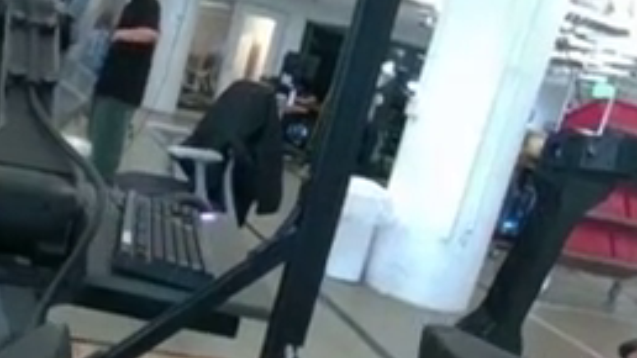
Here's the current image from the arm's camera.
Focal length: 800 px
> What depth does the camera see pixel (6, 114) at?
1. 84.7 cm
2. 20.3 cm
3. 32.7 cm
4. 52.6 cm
4. 52.6 cm
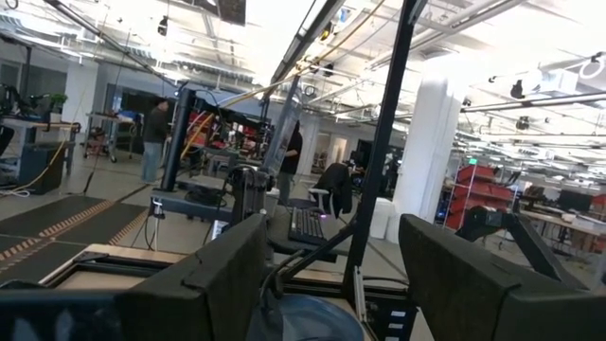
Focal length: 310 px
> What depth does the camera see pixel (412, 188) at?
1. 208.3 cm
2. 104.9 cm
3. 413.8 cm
3. 413.8 cm
